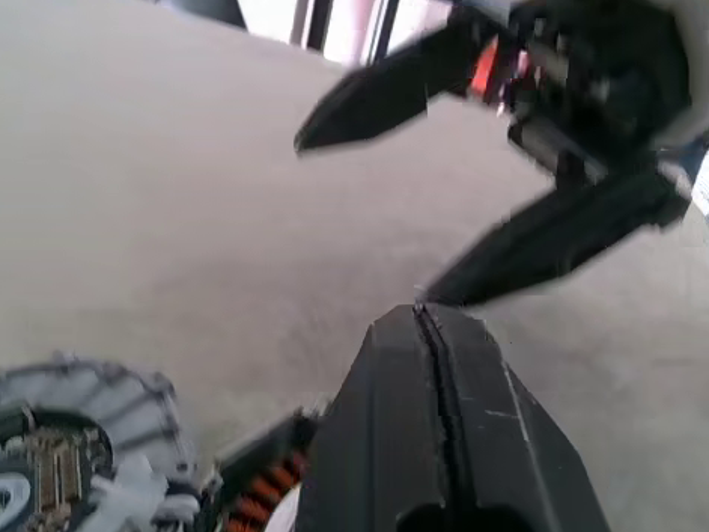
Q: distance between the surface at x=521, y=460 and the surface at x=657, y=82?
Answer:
12.9 cm
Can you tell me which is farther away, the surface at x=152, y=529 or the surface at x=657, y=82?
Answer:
The surface at x=657, y=82
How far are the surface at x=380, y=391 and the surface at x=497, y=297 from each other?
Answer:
8.3 cm
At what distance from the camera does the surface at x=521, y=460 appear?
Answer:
6.0 cm
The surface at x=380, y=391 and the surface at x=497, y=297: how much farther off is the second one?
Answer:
7.7 cm
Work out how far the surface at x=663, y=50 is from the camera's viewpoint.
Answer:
14.9 cm
